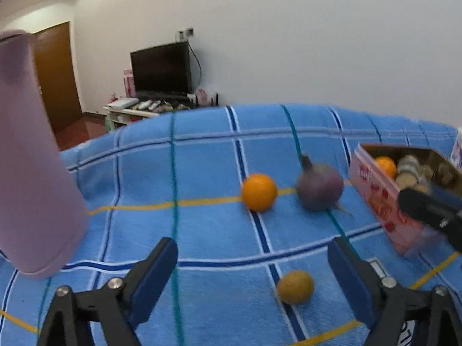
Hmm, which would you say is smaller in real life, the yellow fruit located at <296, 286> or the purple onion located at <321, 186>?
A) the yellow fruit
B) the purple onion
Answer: A
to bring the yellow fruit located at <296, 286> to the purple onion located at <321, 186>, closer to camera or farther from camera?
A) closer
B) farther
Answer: B
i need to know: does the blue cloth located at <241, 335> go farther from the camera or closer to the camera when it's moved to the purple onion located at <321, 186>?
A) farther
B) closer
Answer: A
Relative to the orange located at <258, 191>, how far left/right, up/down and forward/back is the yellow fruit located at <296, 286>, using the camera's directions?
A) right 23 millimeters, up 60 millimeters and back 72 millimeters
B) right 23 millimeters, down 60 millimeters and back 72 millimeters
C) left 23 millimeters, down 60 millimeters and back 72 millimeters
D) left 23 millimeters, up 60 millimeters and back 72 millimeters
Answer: B
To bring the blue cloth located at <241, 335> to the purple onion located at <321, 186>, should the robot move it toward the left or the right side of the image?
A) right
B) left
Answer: A
